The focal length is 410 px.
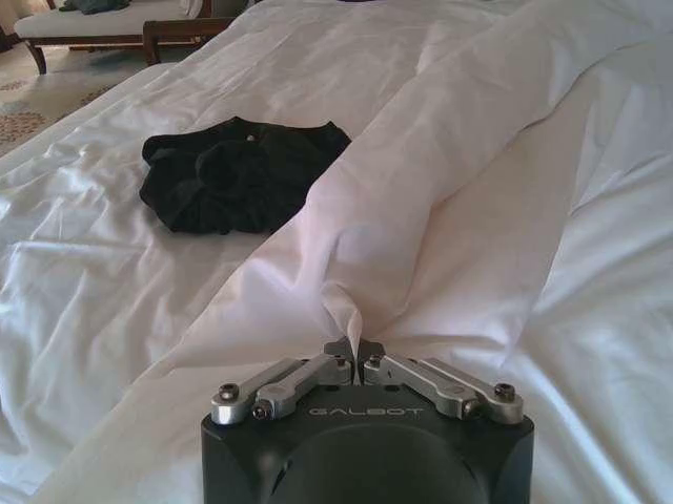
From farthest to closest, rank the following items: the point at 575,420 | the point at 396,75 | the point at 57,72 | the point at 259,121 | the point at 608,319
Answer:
the point at 57,72
the point at 396,75
the point at 259,121
the point at 608,319
the point at 575,420

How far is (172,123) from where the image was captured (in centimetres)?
75.4

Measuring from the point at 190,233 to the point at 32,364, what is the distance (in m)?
0.210

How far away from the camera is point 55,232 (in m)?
0.534

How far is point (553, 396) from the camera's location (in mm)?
288

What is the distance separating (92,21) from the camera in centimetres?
303.0

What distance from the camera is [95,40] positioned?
3085 millimetres

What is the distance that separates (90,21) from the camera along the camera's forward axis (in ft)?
9.950

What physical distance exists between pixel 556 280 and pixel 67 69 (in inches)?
165.81

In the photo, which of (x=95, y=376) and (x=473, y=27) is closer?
(x=95, y=376)

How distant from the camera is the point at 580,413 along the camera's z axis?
279 millimetres

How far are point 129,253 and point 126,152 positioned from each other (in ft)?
0.967

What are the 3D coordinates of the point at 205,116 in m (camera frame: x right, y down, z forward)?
(-0.235, -0.259, 0.762)

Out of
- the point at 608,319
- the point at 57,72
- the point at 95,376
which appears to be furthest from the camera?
the point at 57,72

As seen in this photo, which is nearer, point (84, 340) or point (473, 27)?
point (84, 340)

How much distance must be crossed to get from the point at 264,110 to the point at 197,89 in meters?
0.236

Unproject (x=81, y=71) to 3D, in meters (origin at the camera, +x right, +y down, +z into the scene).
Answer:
(-2.052, -1.501, 3.335)

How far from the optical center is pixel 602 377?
11.68 inches

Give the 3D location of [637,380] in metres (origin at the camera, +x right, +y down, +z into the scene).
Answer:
(0.219, 0.090, 0.292)

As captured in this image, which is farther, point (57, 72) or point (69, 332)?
point (57, 72)

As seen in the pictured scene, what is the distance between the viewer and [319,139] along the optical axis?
680mm

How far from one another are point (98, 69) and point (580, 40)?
12.872ft

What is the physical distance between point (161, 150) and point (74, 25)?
11.153 feet
